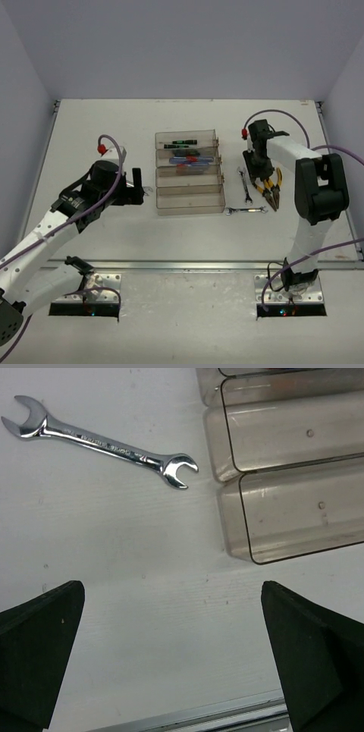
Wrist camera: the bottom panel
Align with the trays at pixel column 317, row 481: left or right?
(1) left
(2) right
(2) right

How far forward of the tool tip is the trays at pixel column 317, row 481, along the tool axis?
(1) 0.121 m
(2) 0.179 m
(2) 0.179 m

